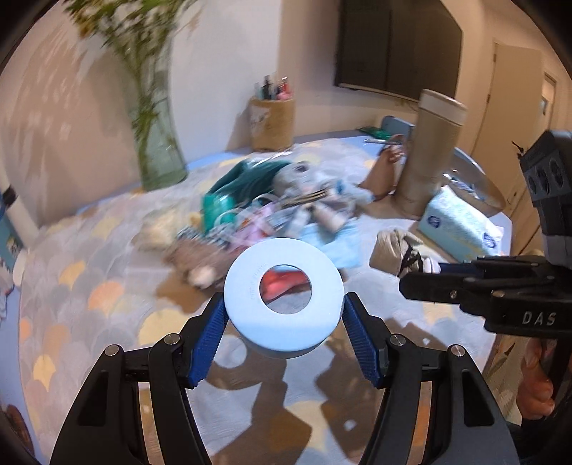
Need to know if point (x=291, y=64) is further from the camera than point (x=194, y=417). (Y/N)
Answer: Y
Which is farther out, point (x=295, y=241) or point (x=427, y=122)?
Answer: point (x=427, y=122)
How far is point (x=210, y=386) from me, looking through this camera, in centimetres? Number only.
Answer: 14.3
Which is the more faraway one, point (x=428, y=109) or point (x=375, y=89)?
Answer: point (x=375, y=89)
